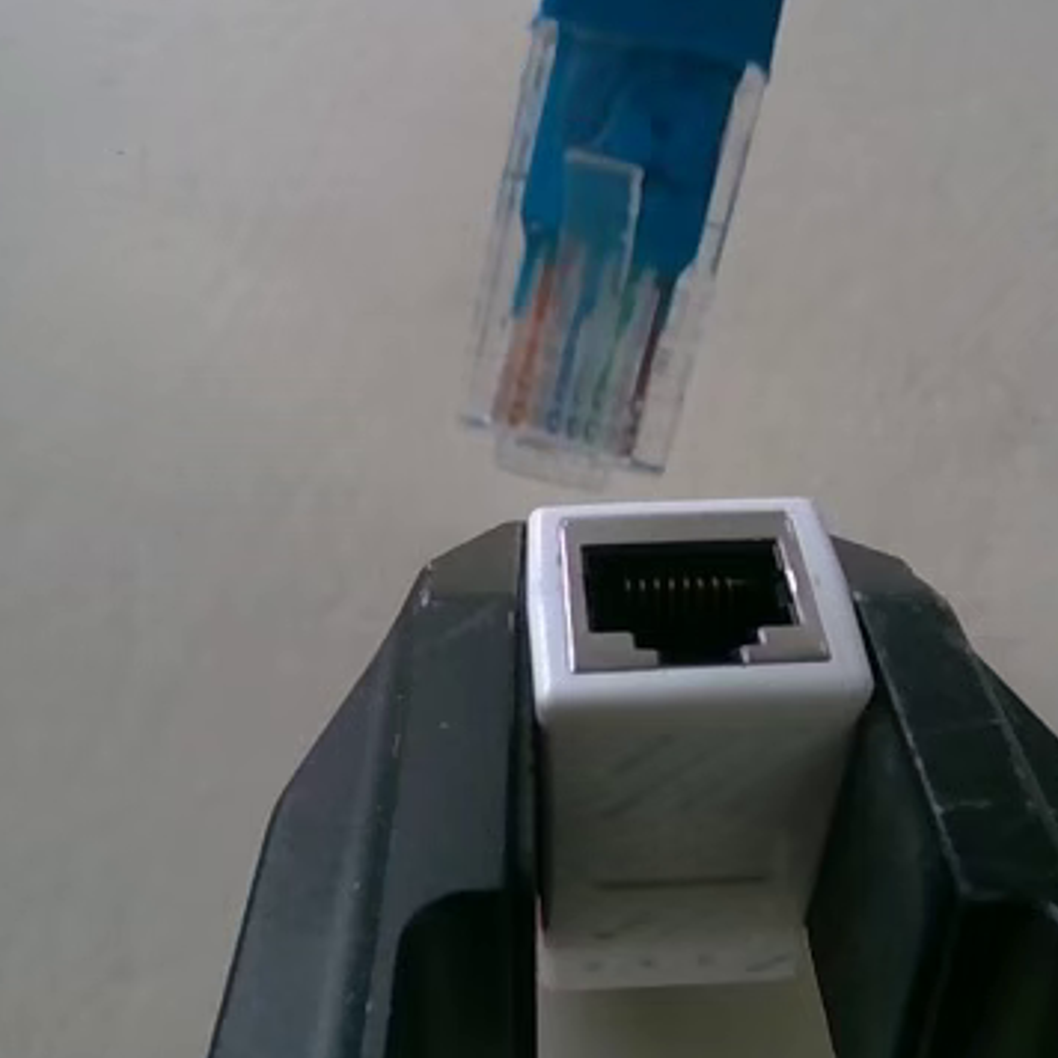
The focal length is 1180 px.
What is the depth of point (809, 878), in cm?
7.9
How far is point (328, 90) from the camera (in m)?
0.145
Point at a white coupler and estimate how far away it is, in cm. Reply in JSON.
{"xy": [685, 679], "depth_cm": 7.0}
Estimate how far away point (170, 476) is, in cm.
11.5
